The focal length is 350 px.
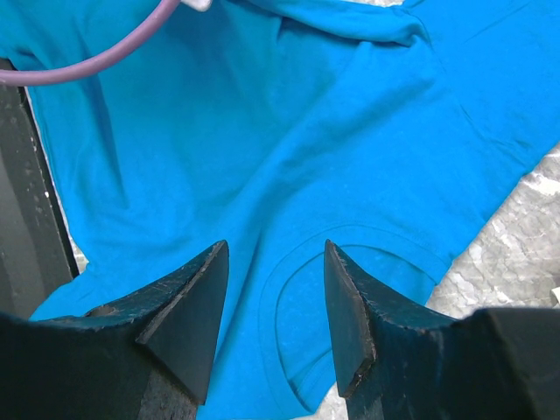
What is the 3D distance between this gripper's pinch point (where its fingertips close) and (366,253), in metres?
0.171

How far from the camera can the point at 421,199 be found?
30.0 cm

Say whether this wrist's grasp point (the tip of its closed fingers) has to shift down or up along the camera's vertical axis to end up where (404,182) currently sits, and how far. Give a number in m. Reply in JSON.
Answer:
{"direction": "up", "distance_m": 0.041}

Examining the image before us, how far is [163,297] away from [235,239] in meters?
0.210

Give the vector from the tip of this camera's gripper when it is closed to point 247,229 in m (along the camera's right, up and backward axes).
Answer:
(-0.029, 0.000, -0.148)

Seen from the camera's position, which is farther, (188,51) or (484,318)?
(188,51)

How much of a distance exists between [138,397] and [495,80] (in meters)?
0.356

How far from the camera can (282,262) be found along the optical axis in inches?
12.23

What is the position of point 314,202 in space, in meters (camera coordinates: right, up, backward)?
(0.025, 0.005, -0.314)

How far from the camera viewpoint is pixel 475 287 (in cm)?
29.0

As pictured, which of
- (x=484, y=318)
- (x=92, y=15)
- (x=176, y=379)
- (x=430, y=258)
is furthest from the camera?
(x=92, y=15)

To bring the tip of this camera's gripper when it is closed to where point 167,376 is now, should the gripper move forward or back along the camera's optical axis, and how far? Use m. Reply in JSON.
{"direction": "back", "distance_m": 0.073}

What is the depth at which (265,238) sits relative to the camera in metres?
0.315

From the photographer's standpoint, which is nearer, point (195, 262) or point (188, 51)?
point (195, 262)

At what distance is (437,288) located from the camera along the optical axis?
0.964 feet

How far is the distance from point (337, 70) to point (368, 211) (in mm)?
136

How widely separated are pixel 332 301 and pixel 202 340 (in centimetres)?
4.4

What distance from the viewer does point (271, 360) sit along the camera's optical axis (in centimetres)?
30.1

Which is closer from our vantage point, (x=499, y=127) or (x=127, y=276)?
(x=499, y=127)

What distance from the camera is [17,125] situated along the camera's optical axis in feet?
1.186

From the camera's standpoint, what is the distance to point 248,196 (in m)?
0.297

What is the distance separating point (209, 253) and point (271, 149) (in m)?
0.208

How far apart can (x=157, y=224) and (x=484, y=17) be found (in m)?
0.360

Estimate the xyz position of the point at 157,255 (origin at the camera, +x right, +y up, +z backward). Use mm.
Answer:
(-123, -45, -324)

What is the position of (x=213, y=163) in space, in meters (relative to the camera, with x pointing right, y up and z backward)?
(-0.070, 0.043, -0.330)

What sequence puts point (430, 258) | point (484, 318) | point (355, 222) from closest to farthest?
point (484, 318) < point (430, 258) < point (355, 222)

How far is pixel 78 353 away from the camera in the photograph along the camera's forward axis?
0.159 feet
